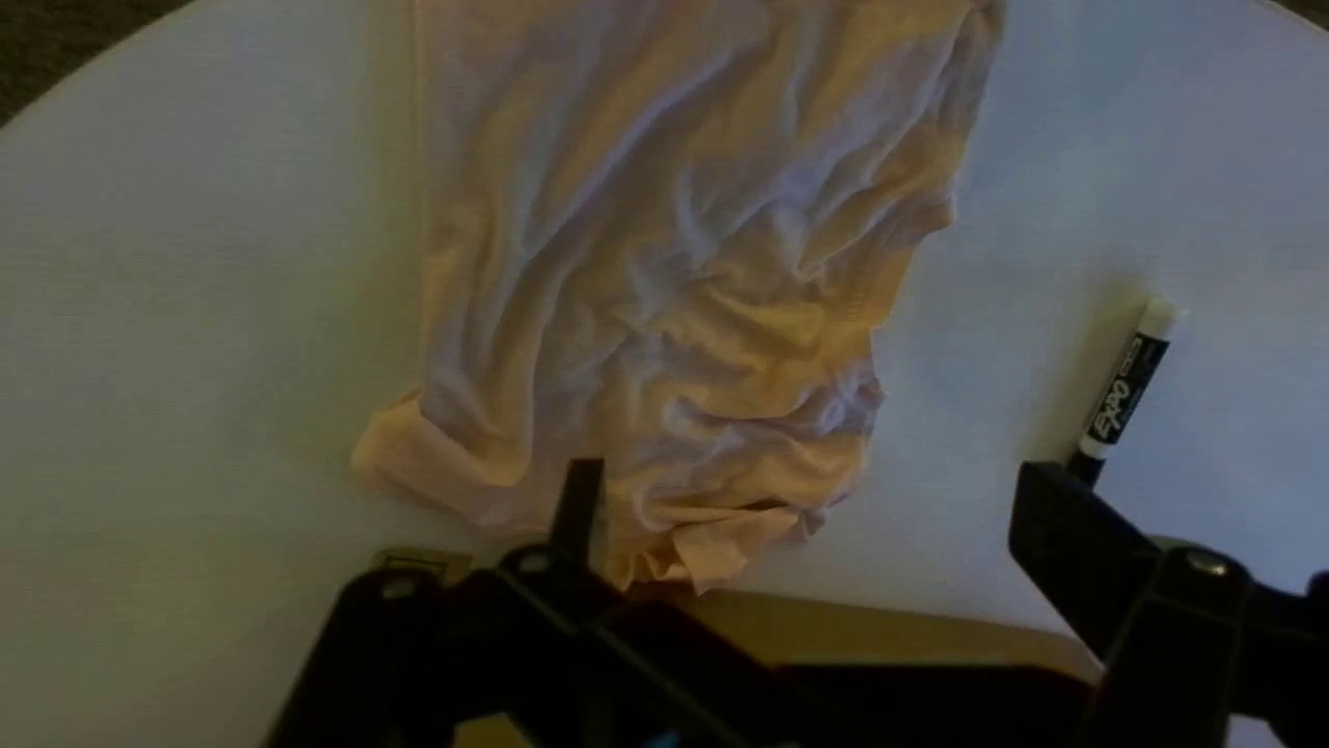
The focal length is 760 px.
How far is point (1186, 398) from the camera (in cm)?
44.3
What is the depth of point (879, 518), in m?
0.487
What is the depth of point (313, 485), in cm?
49.2
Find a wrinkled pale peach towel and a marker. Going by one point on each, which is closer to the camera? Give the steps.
Wrinkled pale peach towel: pixel (694, 152), depth ≈ 39.0 cm
Marker: pixel (1137, 365), depth ≈ 43.2 cm
Depths: 39.0 < 43.2
Answer: wrinkled pale peach towel
